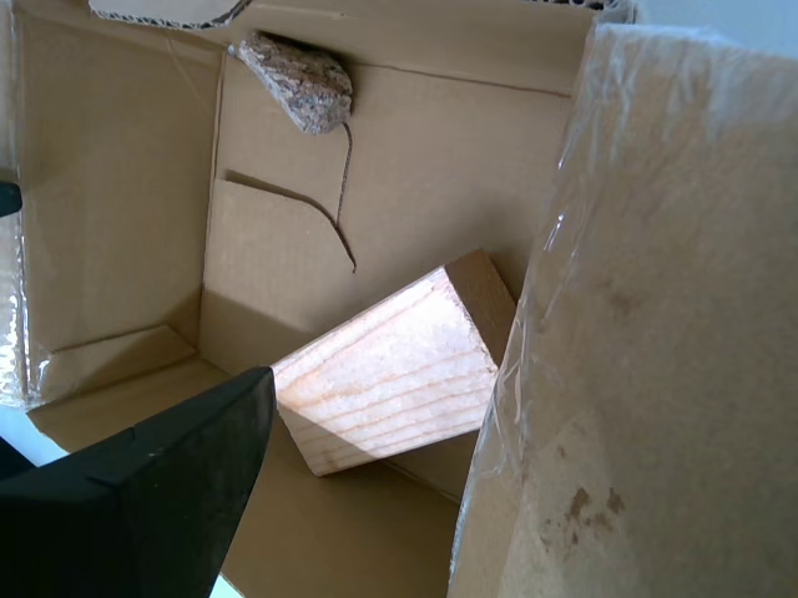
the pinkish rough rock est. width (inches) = 1.8
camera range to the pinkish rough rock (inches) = 8.0
